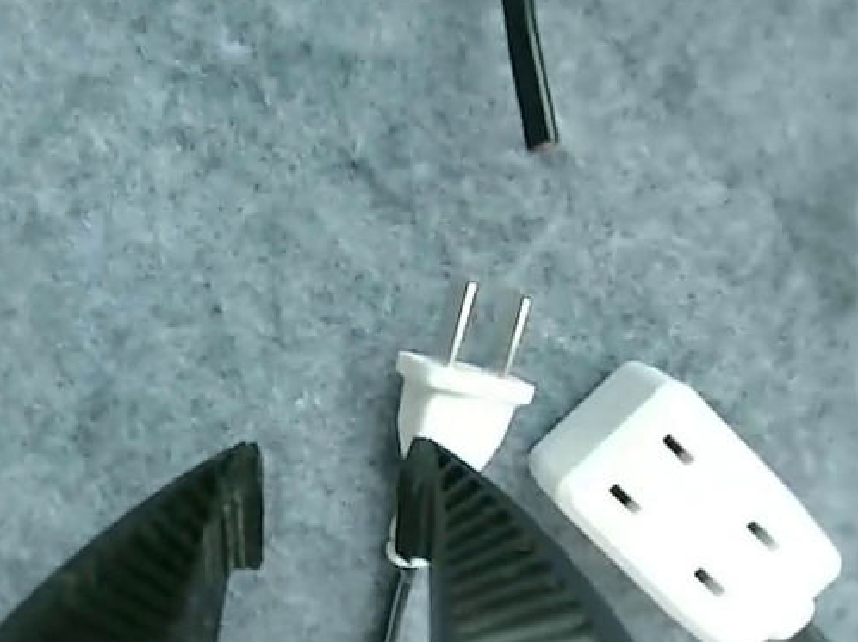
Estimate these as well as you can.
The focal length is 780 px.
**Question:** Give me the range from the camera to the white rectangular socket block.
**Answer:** About 13.9 cm from the camera.

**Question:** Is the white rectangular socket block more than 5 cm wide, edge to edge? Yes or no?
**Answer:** No.

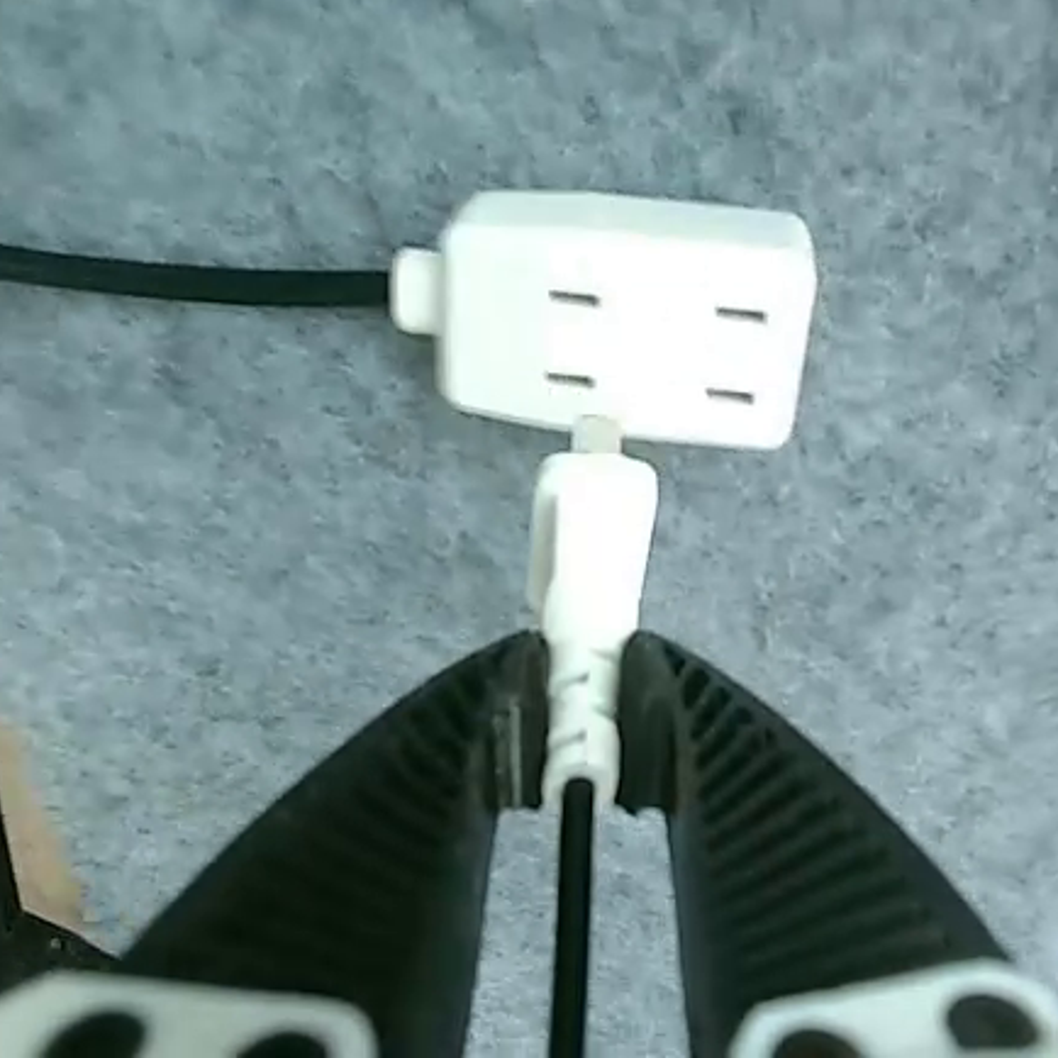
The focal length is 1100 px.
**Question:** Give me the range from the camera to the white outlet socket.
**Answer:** About 16.2 cm from the camera.

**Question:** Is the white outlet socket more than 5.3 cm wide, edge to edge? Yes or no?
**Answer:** No.

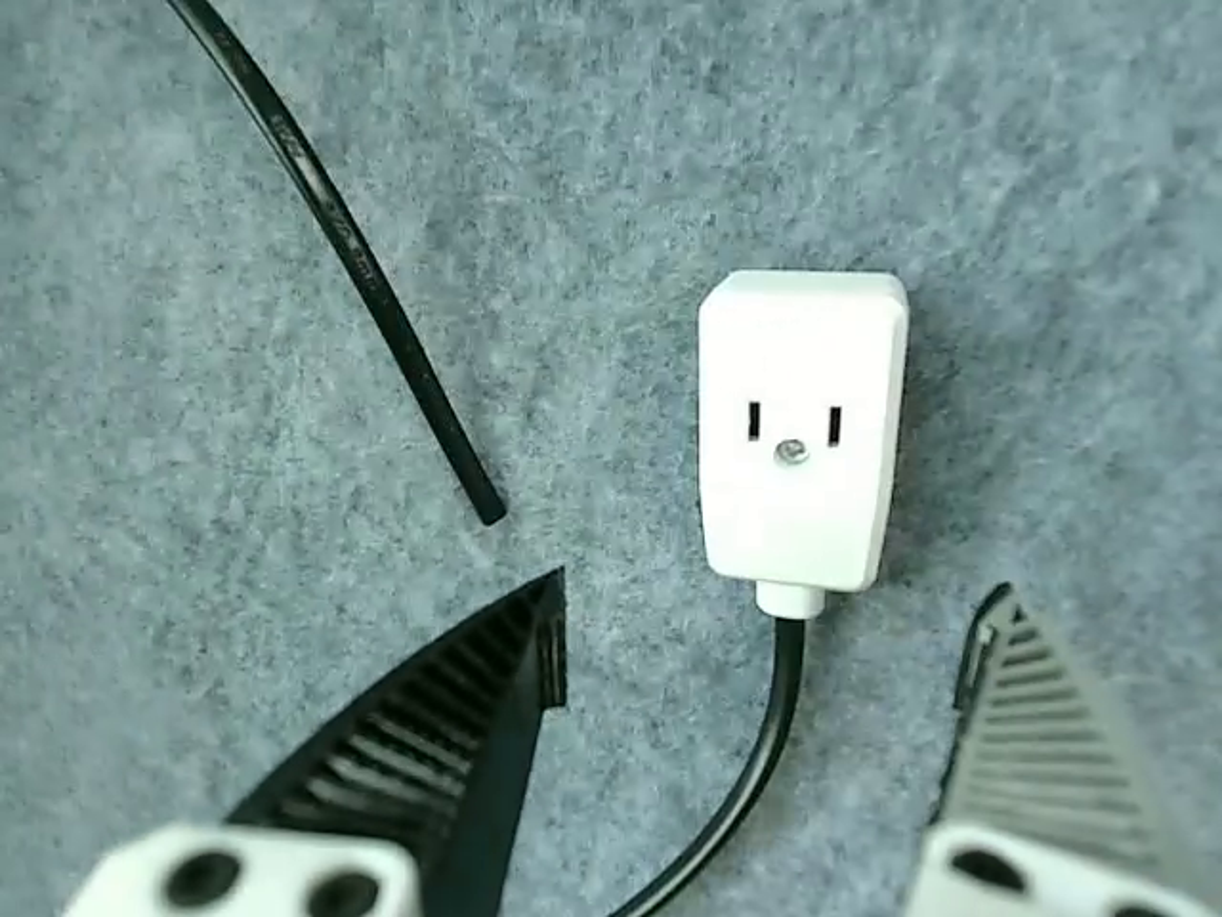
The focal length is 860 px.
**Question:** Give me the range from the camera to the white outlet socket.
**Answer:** About 12.6 cm from the camera.

